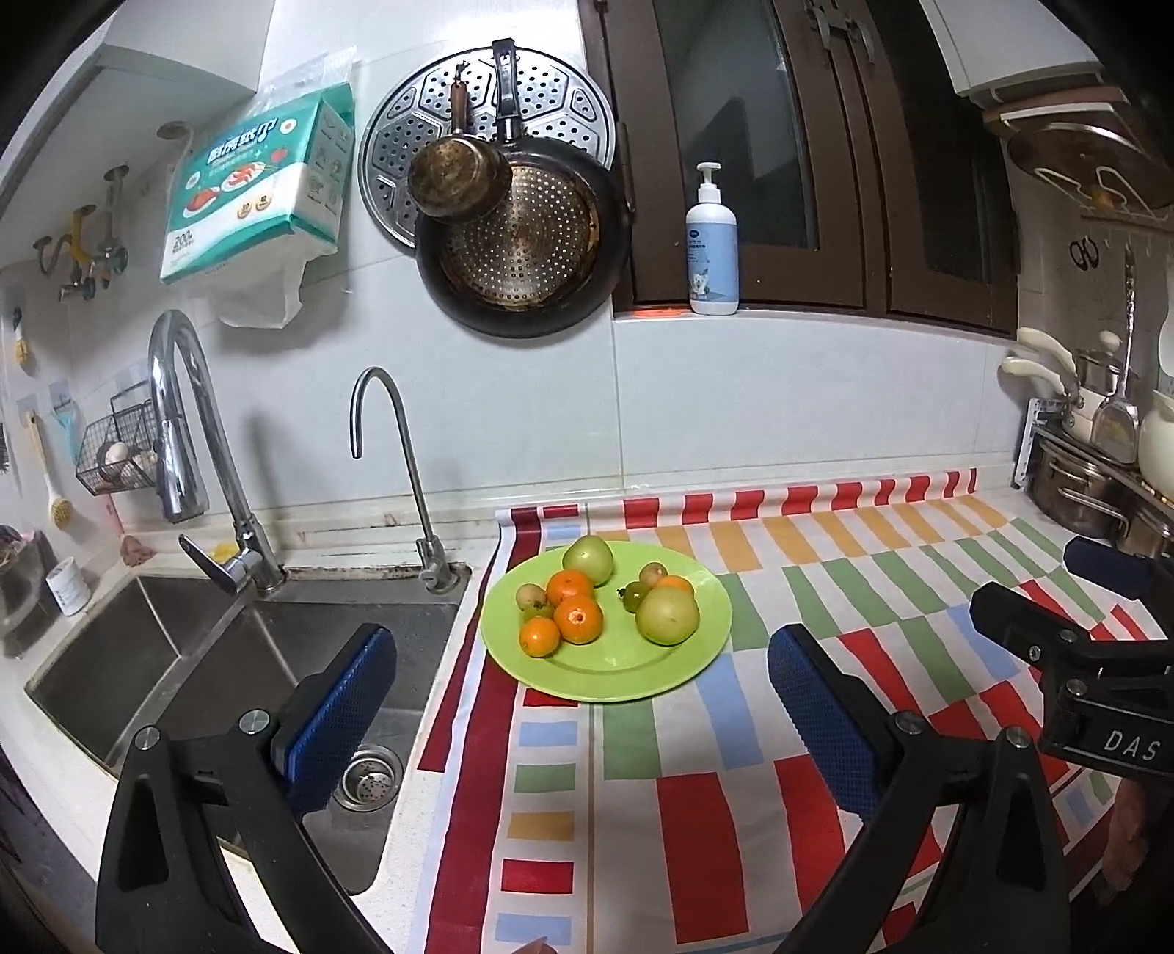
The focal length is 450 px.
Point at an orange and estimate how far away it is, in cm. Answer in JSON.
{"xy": [580, 617], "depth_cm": 35.9}
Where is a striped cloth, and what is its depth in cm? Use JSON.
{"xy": [679, 820], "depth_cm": 22.0}
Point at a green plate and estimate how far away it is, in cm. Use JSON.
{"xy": [621, 667], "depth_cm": 34.0}
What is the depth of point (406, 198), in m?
0.398
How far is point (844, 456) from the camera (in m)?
0.540
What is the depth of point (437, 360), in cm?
49.1
